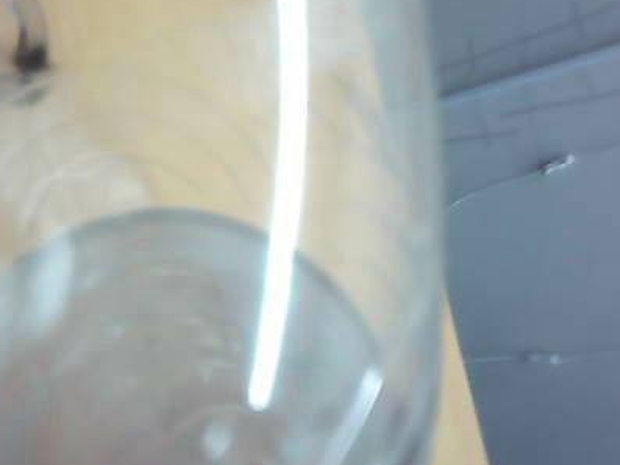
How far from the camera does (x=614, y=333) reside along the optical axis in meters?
1.533

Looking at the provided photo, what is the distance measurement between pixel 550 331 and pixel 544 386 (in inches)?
4.66

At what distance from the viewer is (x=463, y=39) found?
159.2 centimetres

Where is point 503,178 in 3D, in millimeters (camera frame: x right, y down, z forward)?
(422, -120, 1600)

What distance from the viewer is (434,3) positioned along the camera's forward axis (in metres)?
1.604

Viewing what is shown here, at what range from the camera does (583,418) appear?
5.135 ft

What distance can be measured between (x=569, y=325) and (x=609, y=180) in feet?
1.029

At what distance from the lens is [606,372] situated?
1543mm

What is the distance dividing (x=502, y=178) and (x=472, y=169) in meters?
0.067

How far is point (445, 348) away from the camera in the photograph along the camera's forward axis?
52.3 cm

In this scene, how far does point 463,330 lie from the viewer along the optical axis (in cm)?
166.8

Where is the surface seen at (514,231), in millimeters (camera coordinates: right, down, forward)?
(443, -4, 1601)

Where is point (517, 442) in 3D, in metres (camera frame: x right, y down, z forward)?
(0.445, 0.452, 1.624)

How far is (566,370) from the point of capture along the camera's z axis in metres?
1.576

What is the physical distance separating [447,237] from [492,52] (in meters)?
0.425

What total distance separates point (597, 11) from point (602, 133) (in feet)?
0.810

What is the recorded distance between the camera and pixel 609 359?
1.540 meters

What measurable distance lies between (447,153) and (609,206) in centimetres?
34.7
